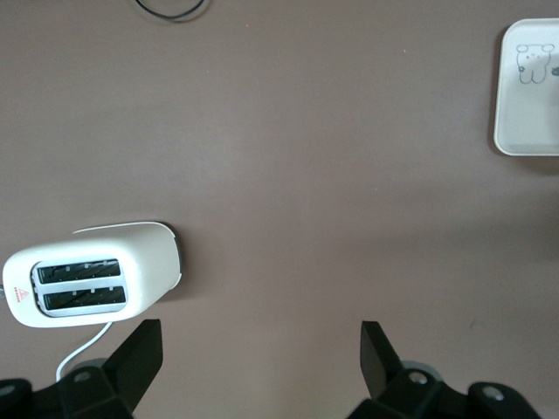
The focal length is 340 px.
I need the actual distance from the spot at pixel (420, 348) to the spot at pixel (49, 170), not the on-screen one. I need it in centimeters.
It's about 78.1 cm.
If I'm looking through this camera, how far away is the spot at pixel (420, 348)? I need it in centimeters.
I'd say 64.0 cm.
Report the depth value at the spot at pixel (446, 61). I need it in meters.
It's 0.575 m away.
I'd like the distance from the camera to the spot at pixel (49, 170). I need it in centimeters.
About 63.5 cm from the camera.
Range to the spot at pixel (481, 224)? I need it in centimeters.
60.6 cm or so.
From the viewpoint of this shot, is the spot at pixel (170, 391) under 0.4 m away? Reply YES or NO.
NO.
